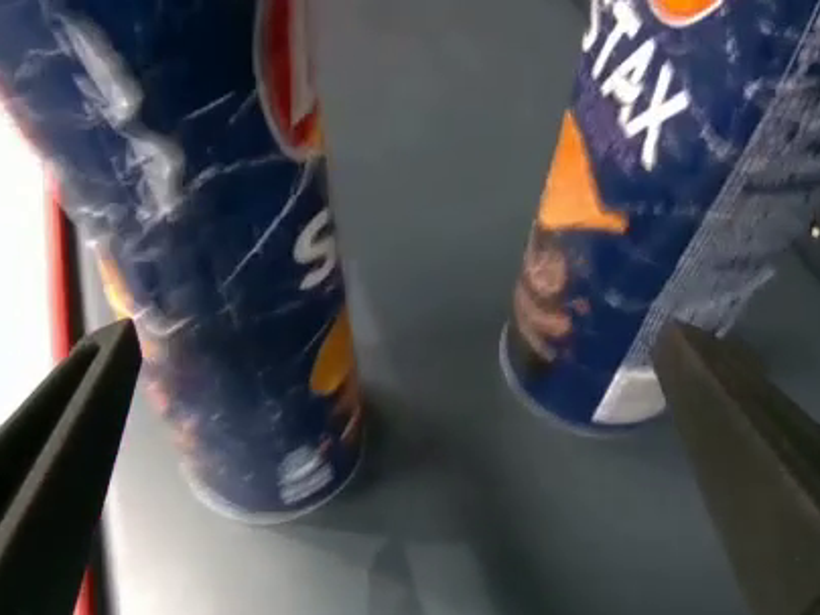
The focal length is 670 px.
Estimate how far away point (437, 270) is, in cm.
28.0
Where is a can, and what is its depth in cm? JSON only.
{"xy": [735, 90], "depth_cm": 11.6}
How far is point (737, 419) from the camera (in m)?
0.10
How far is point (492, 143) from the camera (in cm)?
31.7
